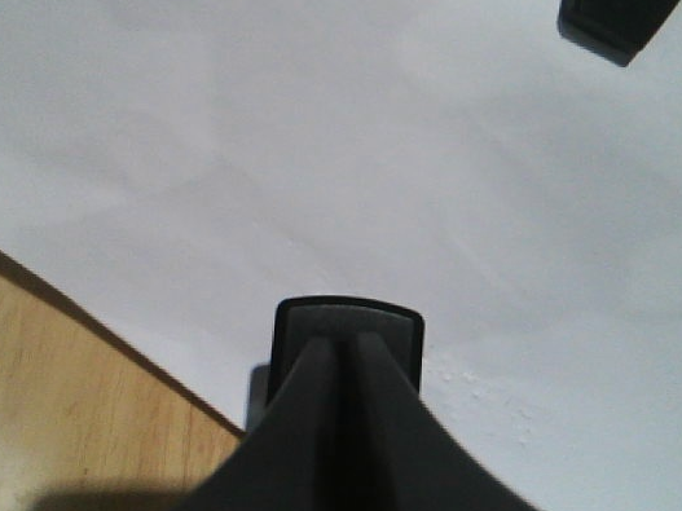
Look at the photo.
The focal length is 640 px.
> Camera distance of the point at (243,339)?
Options: 32.2 centimetres | 12.8 centimetres | 51.0 centimetres | 20.3 centimetres
20.3 centimetres
> Give the 3D distance separating the point at (589,232) and the point at (337,207).
Options: 2.0 centimetres | 5.4 centimetres | 8.7 centimetres | 3.3 centimetres
8.7 centimetres
> From this vantage point, how far off is the point at (484,131)?
Options: 23.7 centimetres | 15.0 centimetres
23.7 centimetres
> Length of the straight line joining the point at (418,202) and the point at (82,334)?
Options: 11.9 centimetres | 44.6 centimetres | 23.1 centimetres
11.9 centimetres
> Camera-to-point at (386,105) range?
Options: 24.2 centimetres | 43.2 centimetres | 77.0 centimetres | 13.6 centimetres
24.2 centimetres
> What's the distance between the point at (484,131) and the point at (243,339)?
Options: 11.6 centimetres | 24.3 centimetres | 2.7 centimetres | 5.6 centimetres
11.6 centimetres
> How much distance separates the camera from the point at (82,334)?
Options: 8.4 centimetres | 13.2 centimetres | 5.4 centimetres | 20.6 centimetres
20.6 centimetres
